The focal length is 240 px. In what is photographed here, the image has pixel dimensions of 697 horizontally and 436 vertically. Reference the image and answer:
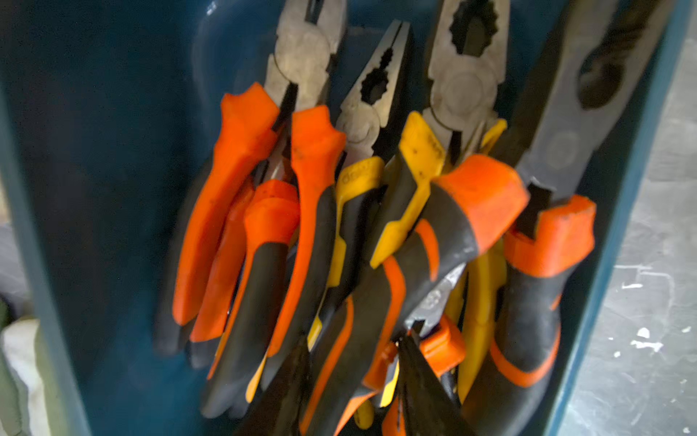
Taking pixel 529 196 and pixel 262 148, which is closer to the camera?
pixel 529 196

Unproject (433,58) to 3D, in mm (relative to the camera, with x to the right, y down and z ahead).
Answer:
(26, -45, 78)

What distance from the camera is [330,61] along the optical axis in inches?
3.48

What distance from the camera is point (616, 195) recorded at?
69 millimetres

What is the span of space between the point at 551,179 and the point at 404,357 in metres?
0.068

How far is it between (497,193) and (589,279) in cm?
4.6

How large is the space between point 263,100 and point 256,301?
0.067m

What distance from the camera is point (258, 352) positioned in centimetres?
9.1

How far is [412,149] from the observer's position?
0.084 m

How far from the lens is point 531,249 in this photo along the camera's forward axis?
2.63 inches

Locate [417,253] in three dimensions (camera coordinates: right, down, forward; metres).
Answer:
(0.019, 0.011, 0.068)

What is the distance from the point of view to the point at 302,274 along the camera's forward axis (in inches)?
3.49

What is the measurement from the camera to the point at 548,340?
7.6 centimetres

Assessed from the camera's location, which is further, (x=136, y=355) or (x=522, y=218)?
(x=136, y=355)

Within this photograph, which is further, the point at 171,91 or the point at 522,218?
the point at 171,91

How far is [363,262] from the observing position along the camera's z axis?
100mm

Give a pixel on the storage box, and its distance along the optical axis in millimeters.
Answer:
(75,169), 69 millimeters

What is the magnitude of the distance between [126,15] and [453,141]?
0.113m
